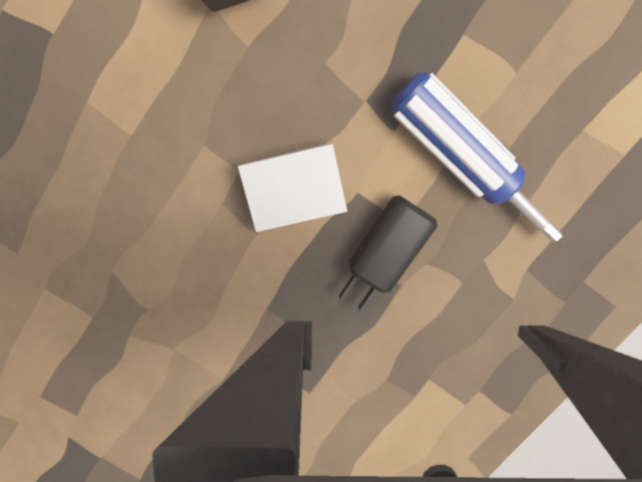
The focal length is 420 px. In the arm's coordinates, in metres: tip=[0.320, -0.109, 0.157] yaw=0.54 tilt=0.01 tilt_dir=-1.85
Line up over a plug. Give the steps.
Plug: at (389, 247)
Where the gripper would land: (382, 261)
Error right in the picture ≈ 0.002 m
Error up in the picture ≈ 0.007 m
Picture right, in the arm's axes = (cos(yaw), sin(yaw)) = (cos(0.54), sin(0.54)) = (0.858, 0.514)
Picture up, in the arm's axes = (-sin(yaw), cos(yaw)) = (-0.514, 0.858)
Move = error right × picture right + error up × picture up = 0.002 × (0.858, 0.514) + 0.007 × (-0.514, 0.858) = (-0.002, 0.007) m
Goal = tip + move = (0.320, -0.109) + (-0.002, 0.007) = (0.318, -0.102) m
Distance to move = √((-0.002)² + 0.007²) = 0.007 m
Lined up before the move (within 0.02 m)? 0.007 < 0.02, so yes
